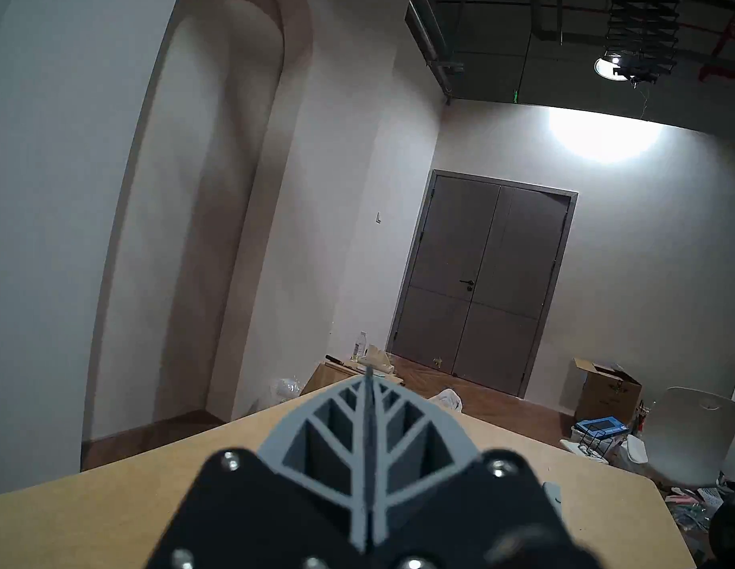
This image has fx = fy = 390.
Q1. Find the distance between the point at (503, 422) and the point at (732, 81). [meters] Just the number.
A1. 4.48

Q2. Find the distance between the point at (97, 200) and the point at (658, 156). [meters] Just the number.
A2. 4.42

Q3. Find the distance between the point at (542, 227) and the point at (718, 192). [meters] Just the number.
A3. 1.73

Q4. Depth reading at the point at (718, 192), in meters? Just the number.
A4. 3.14

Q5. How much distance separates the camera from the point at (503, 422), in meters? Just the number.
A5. 3.03

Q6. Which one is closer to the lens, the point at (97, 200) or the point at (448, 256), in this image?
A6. point at (97, 200)

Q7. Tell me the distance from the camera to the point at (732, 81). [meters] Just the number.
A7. 3.36

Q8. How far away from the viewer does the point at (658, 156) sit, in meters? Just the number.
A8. 3.39

